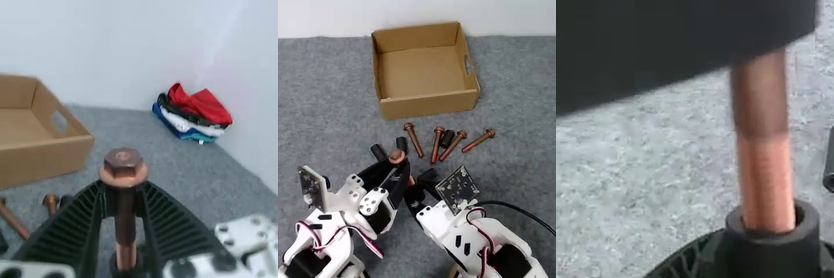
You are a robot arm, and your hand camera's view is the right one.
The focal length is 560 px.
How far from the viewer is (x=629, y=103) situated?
344mm

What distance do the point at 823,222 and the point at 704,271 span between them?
170mm

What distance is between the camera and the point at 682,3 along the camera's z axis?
6.9 centimetres

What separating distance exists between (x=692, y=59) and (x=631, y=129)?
10.30 inches

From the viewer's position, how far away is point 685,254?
0.121m

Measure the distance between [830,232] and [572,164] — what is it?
0.142 meters

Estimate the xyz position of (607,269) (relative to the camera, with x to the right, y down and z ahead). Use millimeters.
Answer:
(-40, 61, 276)

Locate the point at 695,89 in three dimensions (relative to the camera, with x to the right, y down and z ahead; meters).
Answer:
(0.001, -0.030, 0.344)

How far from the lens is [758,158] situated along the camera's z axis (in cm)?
11.3

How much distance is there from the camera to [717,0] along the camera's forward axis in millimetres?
72

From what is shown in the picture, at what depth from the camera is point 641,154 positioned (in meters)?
0.318

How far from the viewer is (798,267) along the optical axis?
0.377 feet

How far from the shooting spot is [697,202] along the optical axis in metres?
0.293

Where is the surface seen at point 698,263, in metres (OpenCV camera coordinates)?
(0.001, 0.025, 0.116)

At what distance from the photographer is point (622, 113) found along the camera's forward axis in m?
0.340

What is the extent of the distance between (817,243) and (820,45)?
256mm

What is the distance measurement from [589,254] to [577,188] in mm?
41
